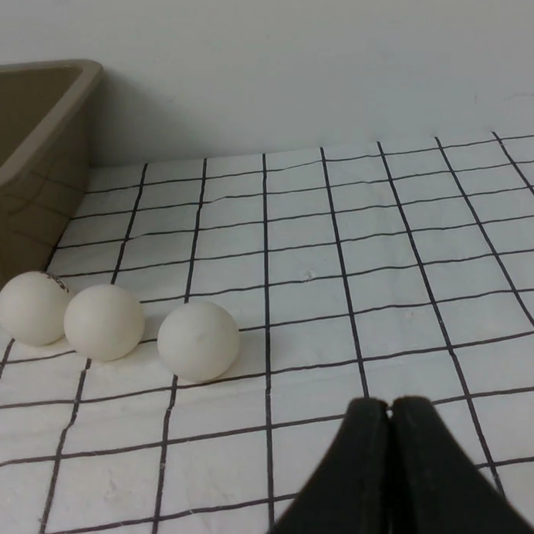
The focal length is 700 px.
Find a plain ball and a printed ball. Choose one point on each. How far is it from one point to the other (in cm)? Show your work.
Plain ball: pixel (103, 316), depth ≈ 36.4 cm
Printed ball: pixel (34, 295), depth ≈ 37.8 cm
Gap across the image ≈ 4.3 cm
Depth gap = 37.8 - 36.4 = 1.4 cm
Distance = √(gap across the image² + depth gap²) = √(4.3² + 1.4²) = 4.5 cm
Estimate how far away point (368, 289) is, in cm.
41.8
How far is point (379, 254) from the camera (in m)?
0.448
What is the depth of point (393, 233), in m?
0.470
